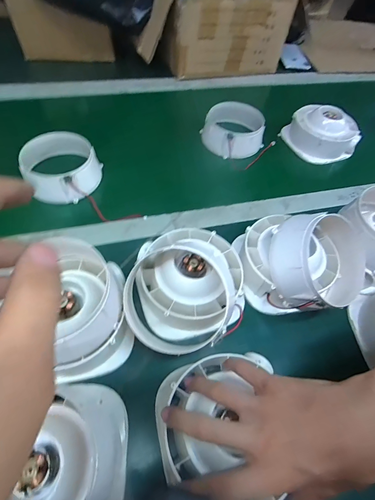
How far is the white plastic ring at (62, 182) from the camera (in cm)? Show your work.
Opposite edges: (18, 165), (102, 165)
True size ≈ 14.3 cm
Size in pixels = 102 − 18 = 84 px
Focal length ≈ 280 px
Distance from the camera = focal length × true size / size in pixels = 280 × 14.3 / 84 = 47.7 cm
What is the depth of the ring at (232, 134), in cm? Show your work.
Opposite edges: (200, 131), (264, 131)
True size ≈ 13.2 cm
Size in pixels = 264 − 200 = 64 px
Distance from the camera = focal length × true size / size in pixels = 280 × 13.2 / 64 = 57.8 cm
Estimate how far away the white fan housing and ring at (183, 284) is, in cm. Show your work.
Opposite edges: (183, 228), (183, 354)
True size ≈ 16.0 cm
Size in pixels = 354 − 228 = 126 px
Distance from the camera = focal length × true size / size in pixels = 280 × 16.0 / 126 = 35.6 cm
